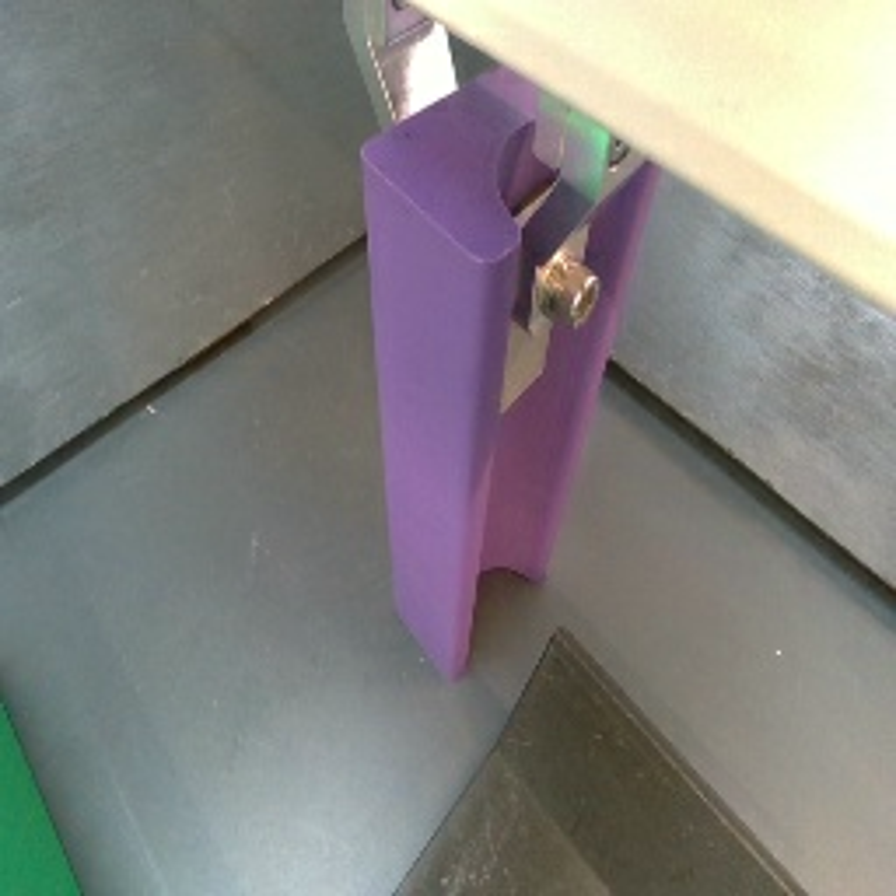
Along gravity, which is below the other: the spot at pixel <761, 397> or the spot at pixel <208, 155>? The spot at pixel <761, 397>
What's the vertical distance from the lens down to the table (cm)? 20.3 cm
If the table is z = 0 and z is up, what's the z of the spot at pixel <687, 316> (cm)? 3.2 cm
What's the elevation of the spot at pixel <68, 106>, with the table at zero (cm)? 8.2 cm
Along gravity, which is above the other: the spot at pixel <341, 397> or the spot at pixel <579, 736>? The spot at pixel <579, 736>
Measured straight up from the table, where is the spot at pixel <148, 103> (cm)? 7.5 cm
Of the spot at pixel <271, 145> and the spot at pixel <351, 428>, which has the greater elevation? The spot at pixel <271, 145>
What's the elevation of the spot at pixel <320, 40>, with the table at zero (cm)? 7.2 cm
